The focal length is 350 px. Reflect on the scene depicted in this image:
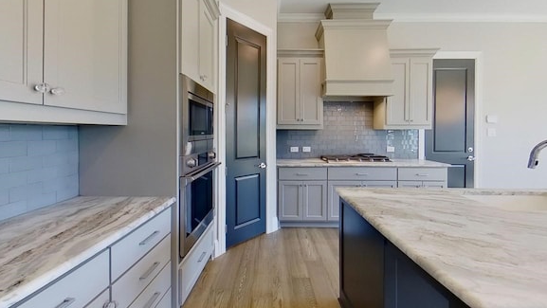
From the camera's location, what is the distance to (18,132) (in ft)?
5.32

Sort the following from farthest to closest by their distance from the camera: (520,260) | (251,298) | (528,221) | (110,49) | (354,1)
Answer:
(354,1)
(251,298)
(110,49)
(528,221)
(520,260)

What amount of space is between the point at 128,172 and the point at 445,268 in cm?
179

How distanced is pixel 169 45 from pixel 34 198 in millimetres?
1096

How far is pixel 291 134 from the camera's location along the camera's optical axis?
517 cm

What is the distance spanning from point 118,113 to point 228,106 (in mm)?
1717

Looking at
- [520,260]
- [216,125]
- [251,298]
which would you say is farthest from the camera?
[216,125]

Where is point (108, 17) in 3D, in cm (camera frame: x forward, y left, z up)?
(183, 87, 72)

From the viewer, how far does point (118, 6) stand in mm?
1932

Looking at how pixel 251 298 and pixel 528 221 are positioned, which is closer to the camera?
pixel 528 221

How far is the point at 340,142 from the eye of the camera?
17.2 ft

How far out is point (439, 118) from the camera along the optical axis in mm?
5225

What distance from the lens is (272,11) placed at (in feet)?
13.9

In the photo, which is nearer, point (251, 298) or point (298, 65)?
point (251, 298)

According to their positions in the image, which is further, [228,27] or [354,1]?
[354,1]

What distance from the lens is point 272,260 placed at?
341 cm

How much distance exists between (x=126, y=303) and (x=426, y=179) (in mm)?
4022

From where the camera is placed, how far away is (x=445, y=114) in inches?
205

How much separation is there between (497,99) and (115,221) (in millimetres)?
5621

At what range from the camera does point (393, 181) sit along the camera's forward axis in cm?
452

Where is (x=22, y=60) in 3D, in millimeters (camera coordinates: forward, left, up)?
(1186, 859, 321)

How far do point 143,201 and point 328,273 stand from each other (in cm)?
185

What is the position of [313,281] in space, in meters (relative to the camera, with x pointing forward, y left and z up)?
(2.90, -0.33, -1.07)
